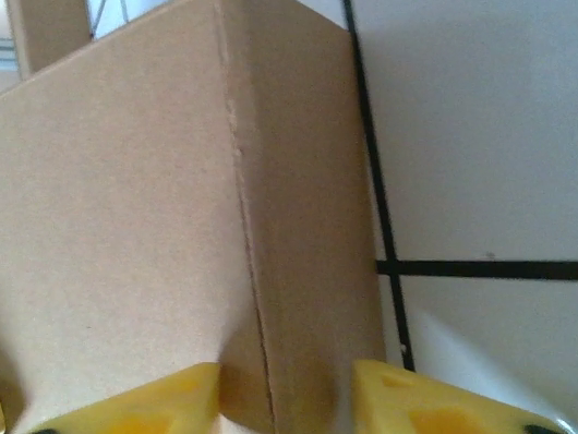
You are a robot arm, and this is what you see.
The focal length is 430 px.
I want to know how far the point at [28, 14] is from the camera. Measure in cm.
~34.8 cm

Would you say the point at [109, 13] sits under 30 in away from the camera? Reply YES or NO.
YES

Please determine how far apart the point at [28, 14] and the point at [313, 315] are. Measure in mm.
~386 mm

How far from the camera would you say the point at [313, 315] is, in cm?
~9.1 cm

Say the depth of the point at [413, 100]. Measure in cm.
~10.3 cm

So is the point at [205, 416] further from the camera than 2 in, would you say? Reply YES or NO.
YES

